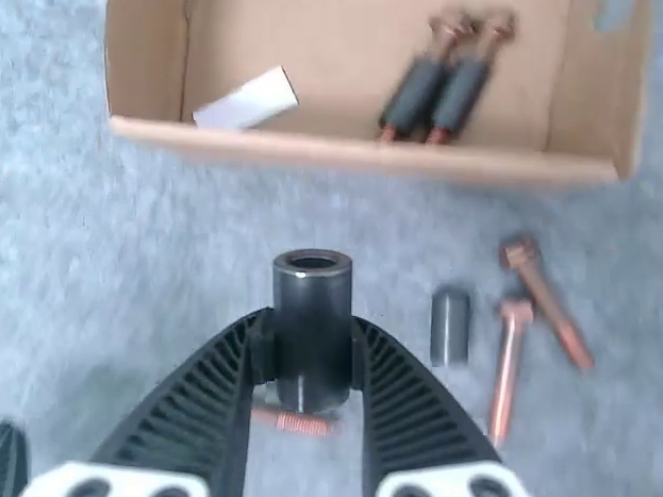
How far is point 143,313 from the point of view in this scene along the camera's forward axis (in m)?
0.251

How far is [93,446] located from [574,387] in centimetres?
25.2

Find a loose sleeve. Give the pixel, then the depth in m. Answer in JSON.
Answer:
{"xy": [448, 325], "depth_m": 0.227}

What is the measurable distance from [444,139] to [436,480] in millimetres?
180

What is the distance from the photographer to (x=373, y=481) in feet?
0.263

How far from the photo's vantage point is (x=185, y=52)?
23.9 centimetres

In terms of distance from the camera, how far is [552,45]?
0.229 metres

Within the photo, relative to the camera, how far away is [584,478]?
0.799ft

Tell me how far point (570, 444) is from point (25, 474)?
0.840 ft

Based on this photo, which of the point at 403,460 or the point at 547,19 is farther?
the point at 547,19

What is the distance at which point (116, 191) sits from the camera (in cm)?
24.8

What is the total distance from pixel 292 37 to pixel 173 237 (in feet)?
0.381

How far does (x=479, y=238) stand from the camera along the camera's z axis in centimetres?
23.9

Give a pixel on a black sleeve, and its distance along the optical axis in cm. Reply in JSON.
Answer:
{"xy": [311, 297], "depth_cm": 11.6}

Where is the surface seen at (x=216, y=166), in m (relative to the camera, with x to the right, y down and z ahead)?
(-0.058, -0.042, 0.244)

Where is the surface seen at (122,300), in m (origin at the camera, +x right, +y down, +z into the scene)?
(-0.108, 0.027, 0.251)

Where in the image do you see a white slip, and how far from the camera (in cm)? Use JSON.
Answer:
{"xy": [246, 98], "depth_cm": 23.9}

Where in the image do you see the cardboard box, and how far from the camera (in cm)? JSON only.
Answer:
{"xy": [342, 152], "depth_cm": 17.3}

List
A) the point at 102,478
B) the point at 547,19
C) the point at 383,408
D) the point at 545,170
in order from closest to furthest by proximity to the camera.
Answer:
the point at 102,478, the point at 383,408, the point at 545,170, the point at 547,19

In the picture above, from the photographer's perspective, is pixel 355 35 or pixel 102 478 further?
pixel 355 35

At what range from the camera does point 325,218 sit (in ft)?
0.797
